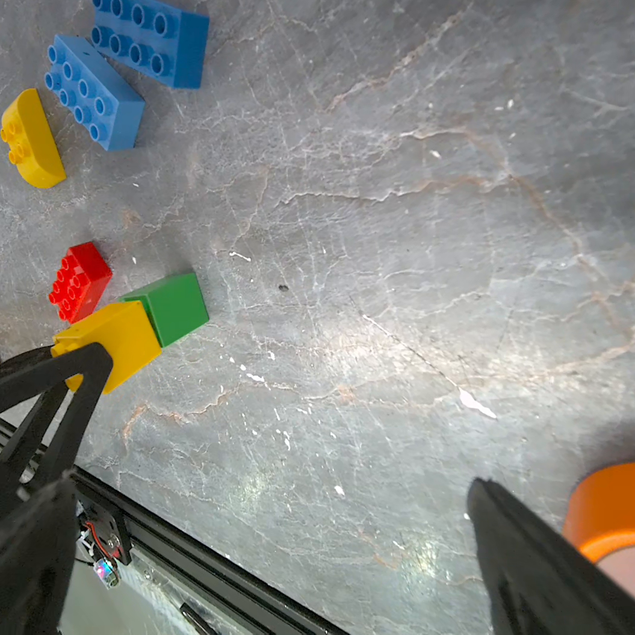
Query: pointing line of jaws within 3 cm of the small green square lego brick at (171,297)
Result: no
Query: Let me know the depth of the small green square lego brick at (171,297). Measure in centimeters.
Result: approx. 24.0 cm
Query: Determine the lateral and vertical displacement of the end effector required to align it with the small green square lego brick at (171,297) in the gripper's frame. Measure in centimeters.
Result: left 6.3 cm, down 3.1 cm
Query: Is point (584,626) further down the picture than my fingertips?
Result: yes
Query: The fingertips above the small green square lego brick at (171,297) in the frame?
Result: no
